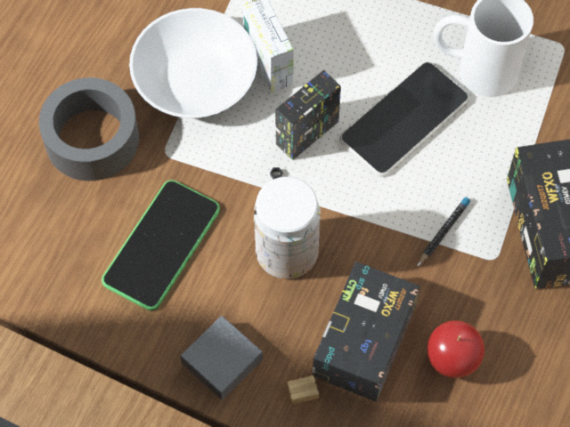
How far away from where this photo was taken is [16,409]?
238.7 centimetres

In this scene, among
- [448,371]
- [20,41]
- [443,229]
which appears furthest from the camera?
[20,41]

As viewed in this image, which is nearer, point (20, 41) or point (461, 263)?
point (461, 263)

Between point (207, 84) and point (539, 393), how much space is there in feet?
1.700

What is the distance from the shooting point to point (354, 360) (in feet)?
4.910

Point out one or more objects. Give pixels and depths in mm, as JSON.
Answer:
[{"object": "box", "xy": [269, 44], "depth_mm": 1635}, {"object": "bowl", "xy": [193, 62], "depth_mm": 1712}]

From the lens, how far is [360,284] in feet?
5.029

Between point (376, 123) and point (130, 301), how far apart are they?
34.7 centimetres

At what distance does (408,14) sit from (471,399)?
48.2 centimetres

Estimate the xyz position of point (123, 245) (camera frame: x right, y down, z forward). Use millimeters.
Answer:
(-178, 36, 1608)

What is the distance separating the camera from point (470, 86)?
5.555ft

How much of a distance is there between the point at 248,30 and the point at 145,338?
1.245 feet

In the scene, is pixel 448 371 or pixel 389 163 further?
pixel 389 163

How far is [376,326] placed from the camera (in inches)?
59.56

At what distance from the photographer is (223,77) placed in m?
1.703

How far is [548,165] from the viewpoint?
5.150 ft

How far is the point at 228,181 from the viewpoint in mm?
1650

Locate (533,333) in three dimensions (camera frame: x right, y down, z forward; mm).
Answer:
(266, 129, 1572)
